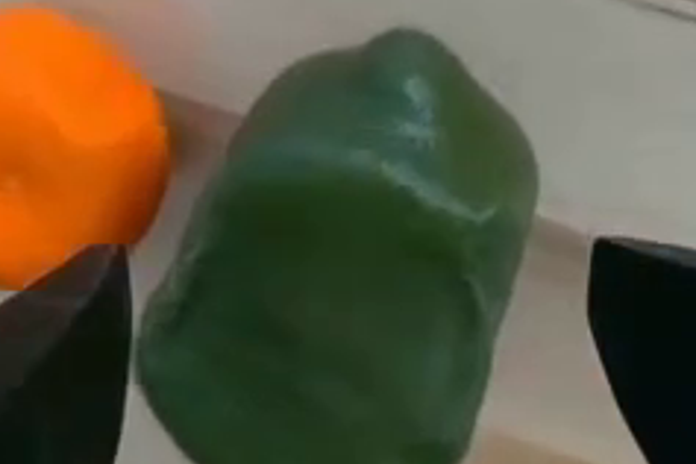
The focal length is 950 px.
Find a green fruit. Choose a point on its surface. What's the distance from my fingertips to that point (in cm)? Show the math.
Where the fingertips would meet: at (372, 278), depth ≈ 10.9 cm
Green fruit: at (321, 324), depth ≈ 11.7 cm
Forward = object depth - fingertip depth = 11.7 - 10.9 = 0.8 cm
Right of the fingertips ≈ -0.5 cm
Down from the fingertips ≈ 0.7 cm
Straight-line distance = √(forward² + right² + down²) = √(0.8² + (-0.5)² + 0.7²) = 1.2 cm
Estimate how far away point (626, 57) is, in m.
0.140
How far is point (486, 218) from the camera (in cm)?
11.2
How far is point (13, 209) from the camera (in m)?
0.135
